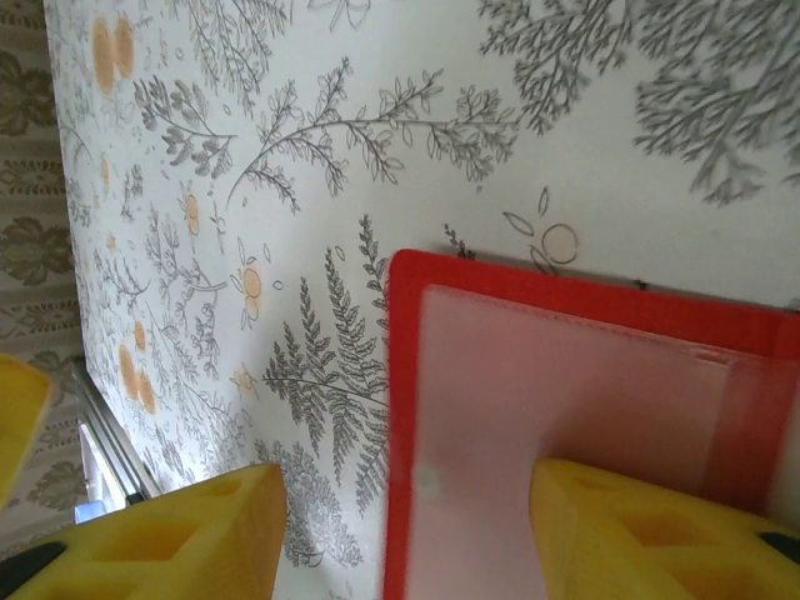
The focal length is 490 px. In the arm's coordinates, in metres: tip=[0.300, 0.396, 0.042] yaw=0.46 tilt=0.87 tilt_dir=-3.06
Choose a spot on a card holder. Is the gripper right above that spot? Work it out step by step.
Card holder: at (563, 375)
Where the gripper would land: (486, 447)
Offset right in the image ≈ 0.018 m
Offset up in the image ≈ 0.021 m
Image right, in the arm's axes = (cos(yaw), sin(yaw)) = (cos(0.46), sin(0.46)) = (0.896, 0.444)
Image up, in the arm's axes = (-sin(yaw), cos(yaw)) = (-0.444, 0.896)
Move = offset right · image right + offset up · image up = 0.018 · (0.896, 0.444) + 0.021 · (-0.444, 0.896) = (0.007, 0.027) m
New position = tip + move = (0.300, 0.396) + (0.007, 0.027) = (0.307, 0.423) m
Distance to move = √(0.007² + 0.027²) = 0.028 m
Lined up (within 0.02 m)? 0.028 ≥ 0.02, so no
